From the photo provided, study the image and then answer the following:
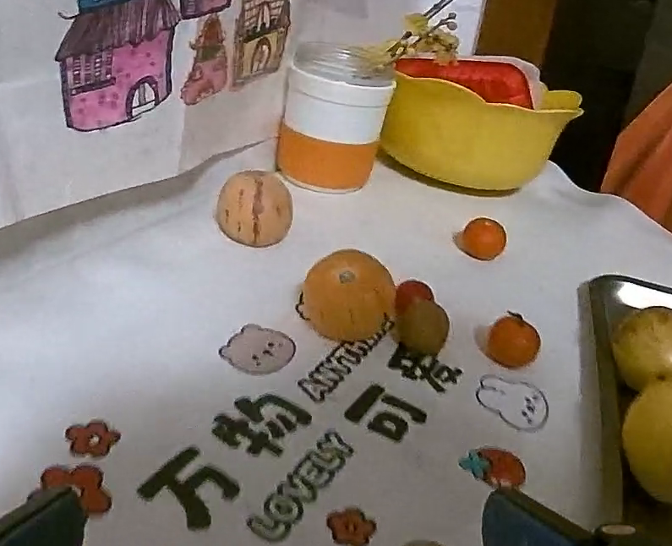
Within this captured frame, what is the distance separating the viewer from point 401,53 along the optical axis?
0.458 m

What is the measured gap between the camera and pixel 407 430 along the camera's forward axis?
274 mm

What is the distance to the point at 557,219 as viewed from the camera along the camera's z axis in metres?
0.548

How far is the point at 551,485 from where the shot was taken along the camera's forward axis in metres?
0.259

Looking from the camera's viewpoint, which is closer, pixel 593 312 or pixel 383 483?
pixel 383 483

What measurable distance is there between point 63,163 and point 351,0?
0.324m

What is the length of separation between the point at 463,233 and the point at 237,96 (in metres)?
0.186

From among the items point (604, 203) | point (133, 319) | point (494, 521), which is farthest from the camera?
point (604, 203)

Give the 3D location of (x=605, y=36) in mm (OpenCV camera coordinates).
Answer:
(374, -331, 767)

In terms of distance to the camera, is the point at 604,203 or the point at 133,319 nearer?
the point at 133,319

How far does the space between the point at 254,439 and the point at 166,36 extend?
0.748 feet

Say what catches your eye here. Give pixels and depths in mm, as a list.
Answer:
- yellow bowl (472, 139): 502 mm
- orange-and-white jar (335, 129): 463 mm
- pale striped fruit (253, 207): 379 mm
- kiwi (424, 324): 320 mm

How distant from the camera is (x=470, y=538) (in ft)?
0.736

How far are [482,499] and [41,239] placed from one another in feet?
0.854

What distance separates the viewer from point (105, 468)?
0.218m

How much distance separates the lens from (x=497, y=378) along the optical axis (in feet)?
1.056

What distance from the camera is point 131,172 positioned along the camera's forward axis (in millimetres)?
347

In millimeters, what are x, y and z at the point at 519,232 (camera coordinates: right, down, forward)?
(152, -35, 504)
